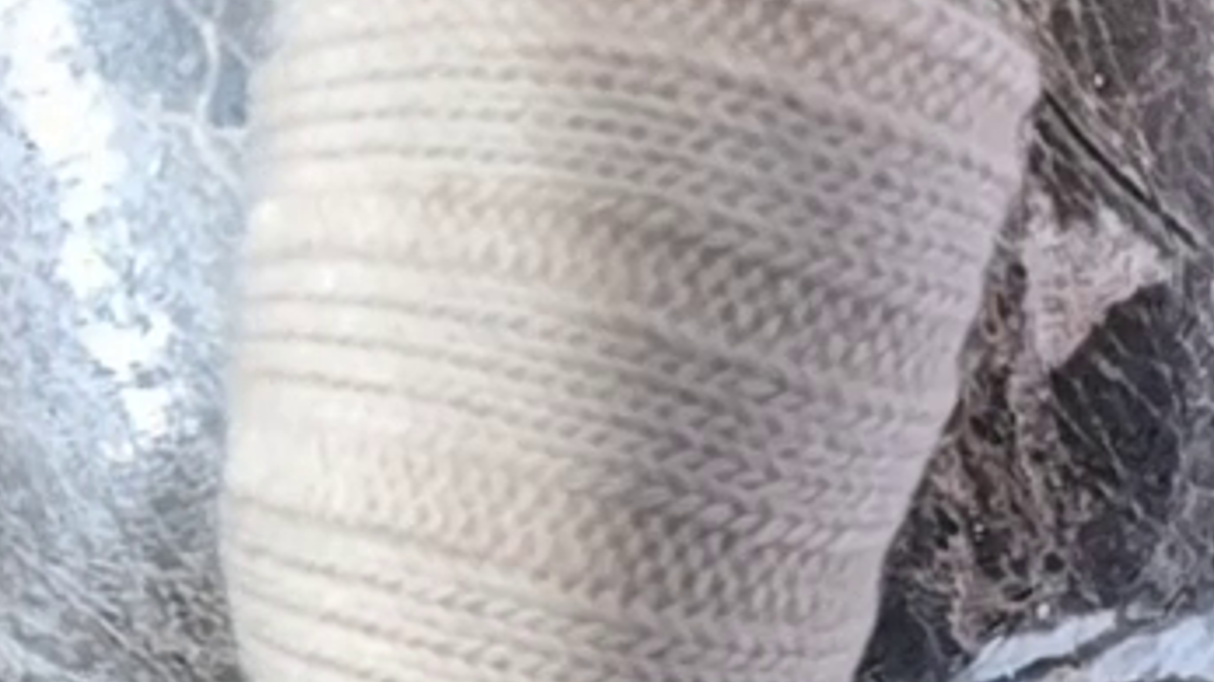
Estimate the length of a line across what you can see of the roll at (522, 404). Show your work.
True span: about 3.5 cm
Opposite edges: (239, 317), (900, 522)
Span in the image = sqrt((900 - 239)^2 + (522 - 317)^2) = 692 px
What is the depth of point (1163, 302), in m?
0.093
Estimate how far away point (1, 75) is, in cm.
8.6
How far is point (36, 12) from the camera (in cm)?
8.6
